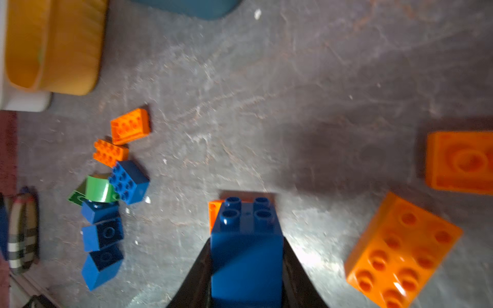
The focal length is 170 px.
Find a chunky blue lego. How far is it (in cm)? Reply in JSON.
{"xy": [247, 239], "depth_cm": 7.4}
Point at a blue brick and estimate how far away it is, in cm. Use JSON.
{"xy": [103, 261], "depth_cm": 24.1}
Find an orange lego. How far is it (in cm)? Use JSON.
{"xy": [131, 128], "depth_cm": 23.2}
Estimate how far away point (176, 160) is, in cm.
21.0
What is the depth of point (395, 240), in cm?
10.5
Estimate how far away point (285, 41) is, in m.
0.15
